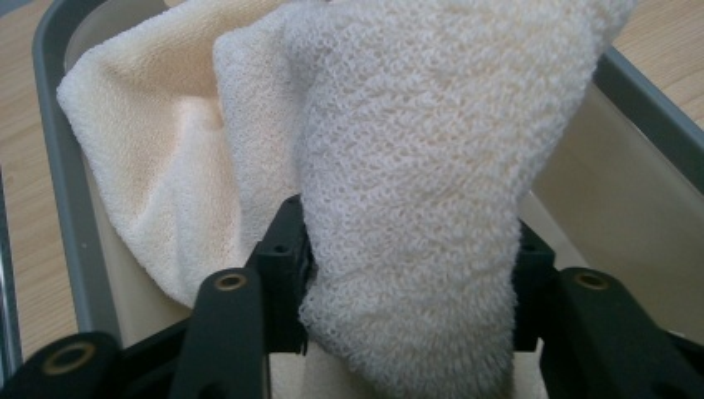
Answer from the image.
Need to know the nearer one: the towel located at column 407, row 216 or the grey bin wall located at column 53, row 167.
the towel

From this vantage point, how far off is point column 347, row 120?
roughly 76 mm

Can you tell how far point column 374, row 138 is from the camera?
roughly 74 mm

Farther one, point column 585, row 278 or point column 178, row 173?
point column 178, row 173

